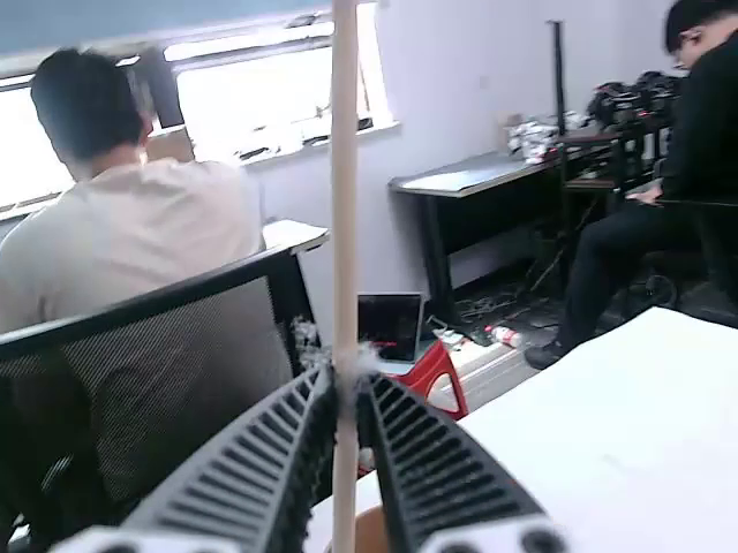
**Find the depth of the single chopstick at (343, 173).**
0.12 m

**How far from the camera would you say point (447, 106) is?**
2.43 m

**How far from the camera would you say point (104, 89) is?**
0.81 m

**between point (527, 410) and point (391, 260) which is further from camera**
Point (391, 260)

